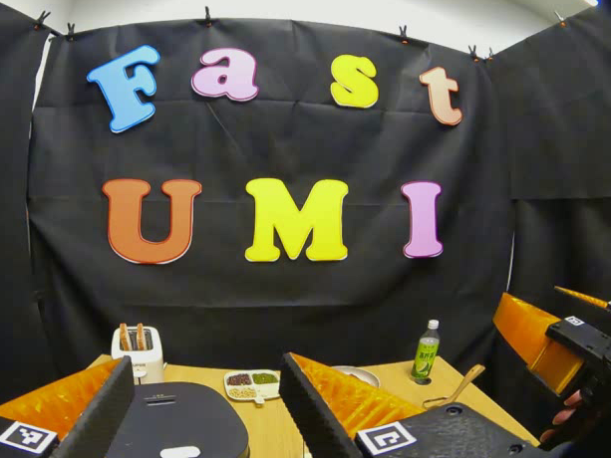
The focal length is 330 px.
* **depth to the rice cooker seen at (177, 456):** 24.8cm
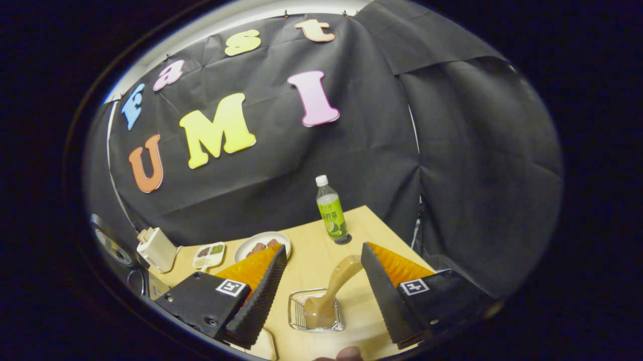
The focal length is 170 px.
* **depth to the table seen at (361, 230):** 45.7cm
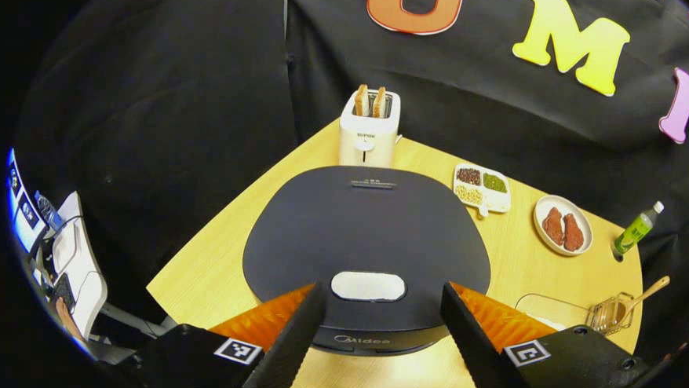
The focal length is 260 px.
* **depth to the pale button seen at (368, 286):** 17.1cm
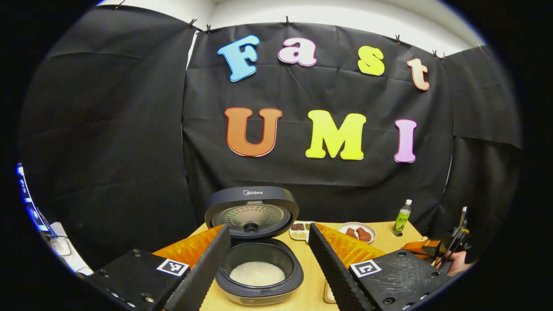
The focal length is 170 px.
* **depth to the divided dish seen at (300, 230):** 68.9cm
